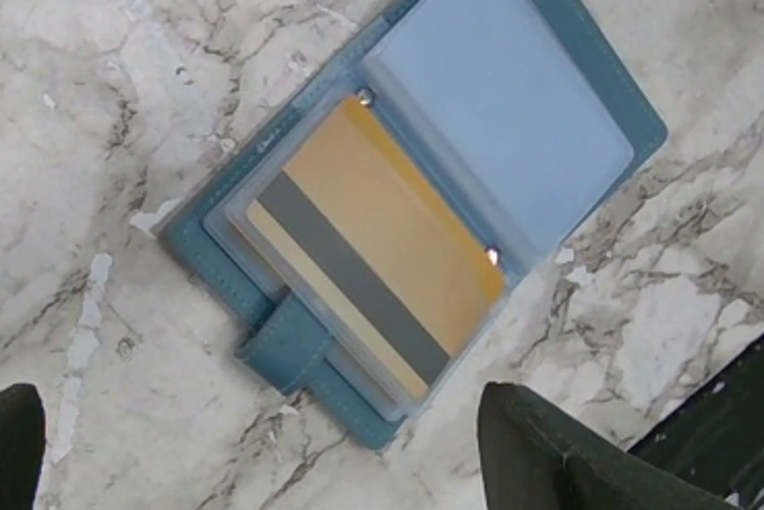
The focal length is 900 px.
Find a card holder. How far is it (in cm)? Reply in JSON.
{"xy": [433, 164], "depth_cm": 29.3}
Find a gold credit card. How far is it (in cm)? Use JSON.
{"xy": [353, 218], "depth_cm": 27.7}
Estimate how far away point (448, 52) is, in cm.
28.8
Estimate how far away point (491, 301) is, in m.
0.302
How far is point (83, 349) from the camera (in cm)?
26.5
